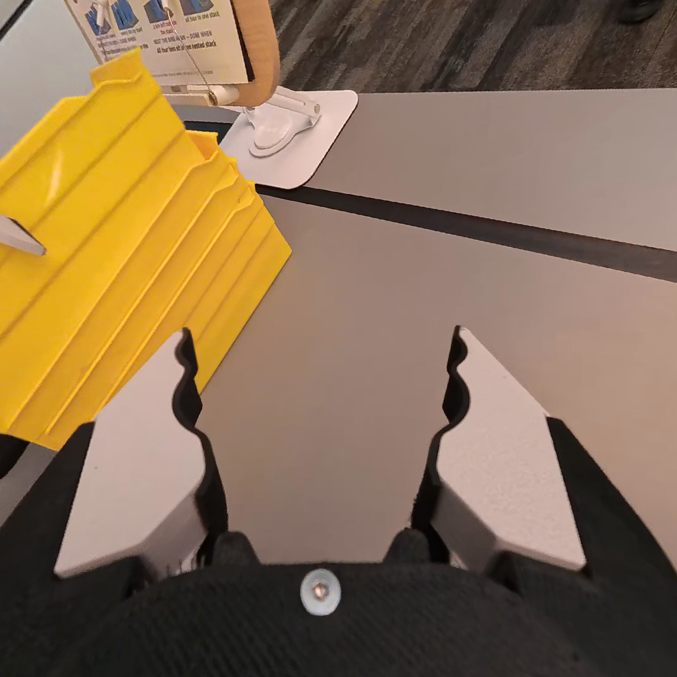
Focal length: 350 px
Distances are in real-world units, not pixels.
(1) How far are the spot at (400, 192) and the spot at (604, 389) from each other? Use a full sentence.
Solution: distance from the spot at (400, 192) to the spot at (604, 389) is roughly 26.8 centimetres
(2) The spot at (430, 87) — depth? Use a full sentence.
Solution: The distance between the lens and the spot at (430, 87) is 150.4 centimetres.
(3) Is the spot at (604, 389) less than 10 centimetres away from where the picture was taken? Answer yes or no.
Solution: No.
